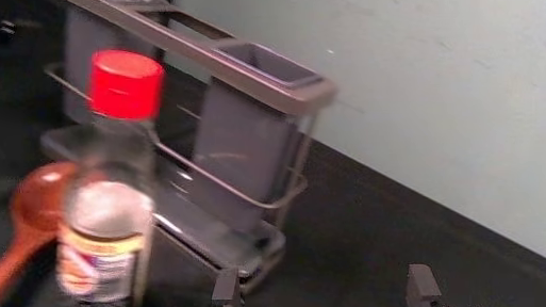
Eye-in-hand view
### teleop here, will the red cap fit between the pads at 1 centimetre open?
(1) Yes
(2) No
2

### Distance from camera: which is greater, the bottle or the spoon?
(1) the spoon
(2) the bottle
1

### Say how far the red cap @ [127, 79] is from the spoon @ [36, 199].
(1) 5.9 centimetres
(2) 10.6 centimetres
(3) 34.3 centimetres
(4) 19.1 centimetres
4

